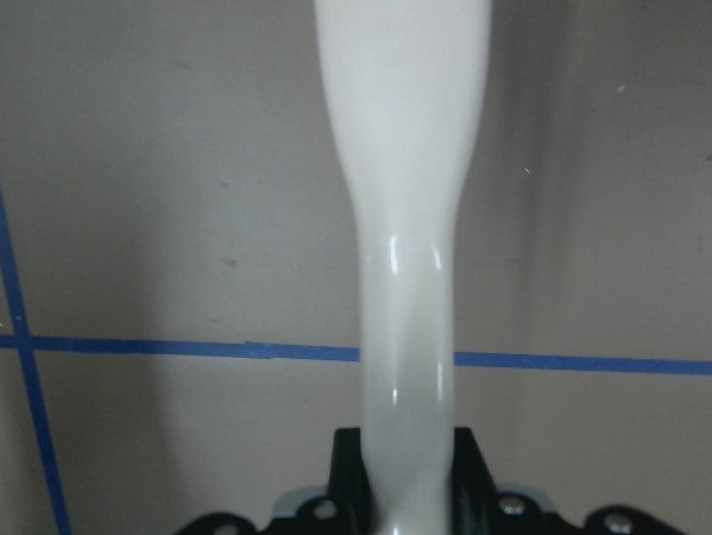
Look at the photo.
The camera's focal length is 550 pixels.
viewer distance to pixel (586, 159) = 287 millimetres.
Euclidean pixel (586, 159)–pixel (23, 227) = 314 millimetres.
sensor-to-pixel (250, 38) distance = 270 millimetres.
